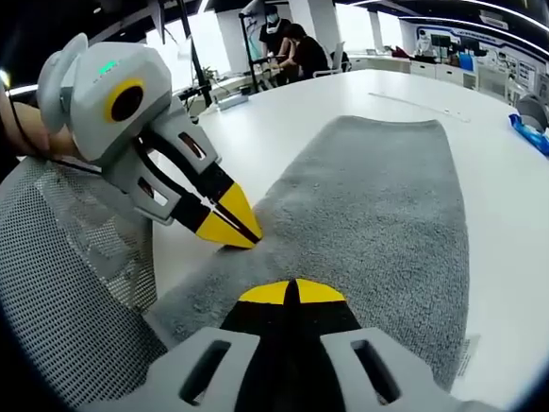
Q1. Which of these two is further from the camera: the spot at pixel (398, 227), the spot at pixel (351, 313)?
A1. the spot at pixel (398, 227)

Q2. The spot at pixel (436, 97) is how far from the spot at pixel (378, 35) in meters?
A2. roughly 5.716 metres

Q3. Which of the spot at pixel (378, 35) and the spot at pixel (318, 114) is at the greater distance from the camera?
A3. the spot at pixel (378, 35)

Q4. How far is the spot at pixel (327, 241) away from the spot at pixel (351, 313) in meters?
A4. roughly 0.075 metres

